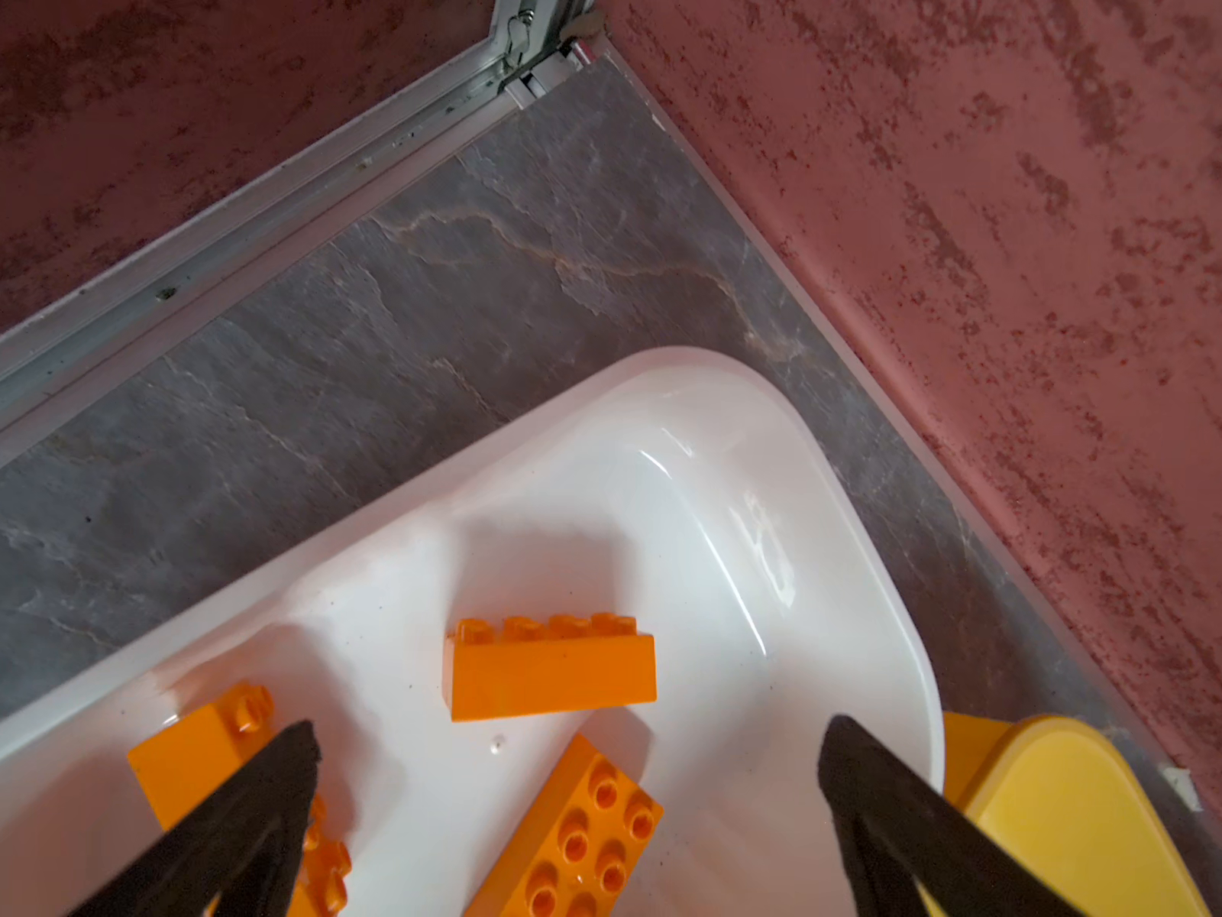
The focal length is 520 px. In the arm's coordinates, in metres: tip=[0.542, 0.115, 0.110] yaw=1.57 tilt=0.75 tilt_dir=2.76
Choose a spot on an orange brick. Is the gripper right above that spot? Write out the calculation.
Orange brick: pixel (582, 663)
Where the gripper would land: (496, 689)
Error right in the picture ≈ 0.026 m
Error up in the picture ≈ 0.006 m
Picture right, in the arm's axes = (cos(yaw), sin(yaw)) = (cos(1.57), sin(1.57)) = (0.001, 1.000)
Picture up, in the arm's axes = (-sin(yaw), cos(yaw)) = (-1.000, 0.001)
Move = error right × picture right + error up × picture up = 0.026 × (0.001, 1.000) + 0.006 × (-1.000, 0.001) = (-0.006, 0.026) m
New position = tip + move = (0.542, 0.115) + (-0.006, 0.026) = (0.536, 0.141) m
Length of the move = √((-0.006)² + 0.026²) = 0.027 m
Lined up (within 0.02 m)? 0.027 ≥ 0.02, so no
